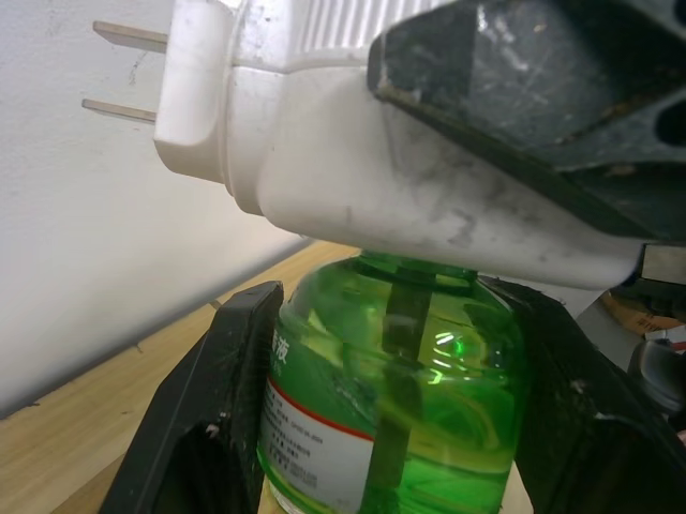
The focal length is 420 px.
Checking: how far is the spot at [53, 247] from my camera right now? A rough figure will do. Tell me briefly. Its depth is about 208 millimeters.
How far back from the lens is the spot at [19, 221]? A rough figure will do. Tell me briefly. About 188 millimeters.
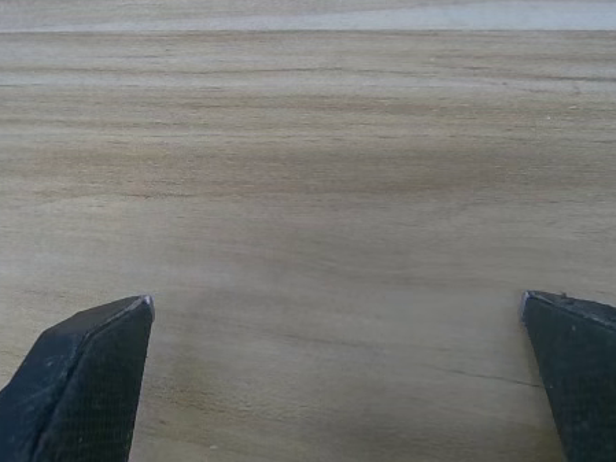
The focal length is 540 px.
Checking: how far is the spot at [295, 295] from my camera right now? A rough figure will do. Tell me briefly. Its depth is about 113 millimeters.
How far back from the lens is the spot at [447, 379]? A rough figure will do. Tell me briefly. About 102 millimeters.
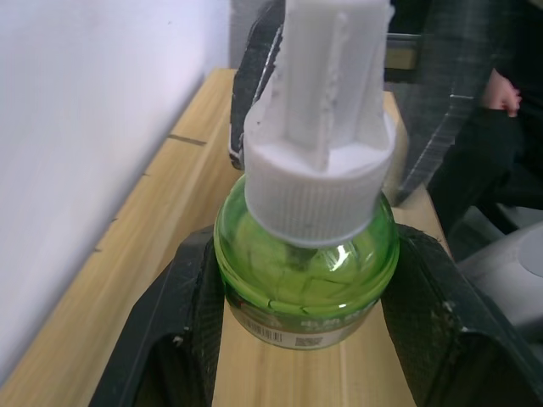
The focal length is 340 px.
Checking: how far is the spot at [270, 294] from my camera right now? A rough figure will do. Tell me briefly. Its depth is about 67 millimeters.
How far back from the lens is the spot at [472, 300]? A rough figure will do. Tell me briefly. About 61 millimeters.
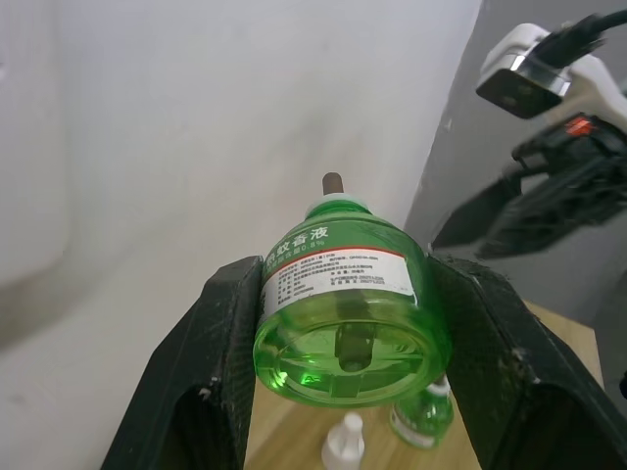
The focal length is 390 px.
Checking: how far is the spot at [528, 338] from my camera right now? A rough figure will do. Tell me briefly. Its depth is about 61 millimeters.
How far back from the lens is the spot at [256, 292]? A rough figure will do. Tell me briefly. About 86 millimeters.
